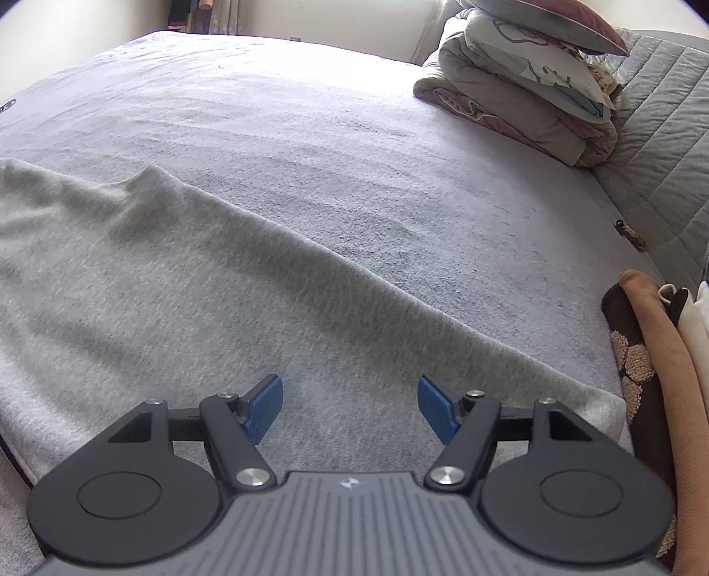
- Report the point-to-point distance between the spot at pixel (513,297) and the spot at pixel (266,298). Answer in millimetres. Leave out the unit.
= 215
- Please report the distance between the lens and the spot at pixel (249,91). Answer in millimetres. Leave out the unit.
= 515
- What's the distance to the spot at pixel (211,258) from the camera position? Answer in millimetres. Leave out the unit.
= 222
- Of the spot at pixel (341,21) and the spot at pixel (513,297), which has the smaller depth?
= spot at pixel (513,297)
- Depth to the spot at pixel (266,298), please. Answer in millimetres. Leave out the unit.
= 208
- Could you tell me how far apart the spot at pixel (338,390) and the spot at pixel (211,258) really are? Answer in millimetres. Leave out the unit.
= 130
